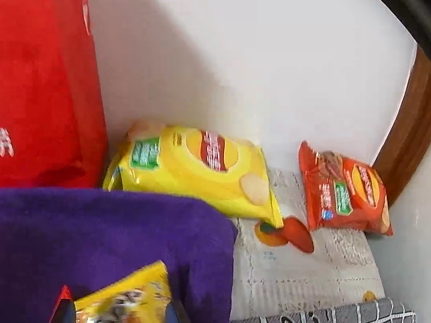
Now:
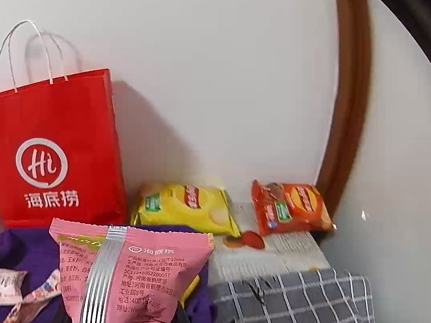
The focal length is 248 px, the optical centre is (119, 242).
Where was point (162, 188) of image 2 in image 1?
[165, 130]
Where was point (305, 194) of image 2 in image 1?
[368, 179]
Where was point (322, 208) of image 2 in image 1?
[384, 204]
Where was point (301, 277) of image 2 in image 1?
[359, 314]
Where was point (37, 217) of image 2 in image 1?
out of view
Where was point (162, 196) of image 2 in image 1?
[164, 143]
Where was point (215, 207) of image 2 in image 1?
[249, 174]
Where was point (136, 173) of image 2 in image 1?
[124, 104]
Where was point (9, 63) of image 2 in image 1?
out of view
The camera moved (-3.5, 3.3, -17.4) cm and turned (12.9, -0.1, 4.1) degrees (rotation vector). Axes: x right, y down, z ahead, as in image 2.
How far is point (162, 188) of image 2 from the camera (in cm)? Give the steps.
In image 1: (165, 130)
Lens distortion: too large to triangulate
Depth ≈ 44.9 cm
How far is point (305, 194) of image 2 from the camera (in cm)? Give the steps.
In image 1: (368, 179)
Lens distortion: too large to triangulate
Depth ≈ 39.9 cm
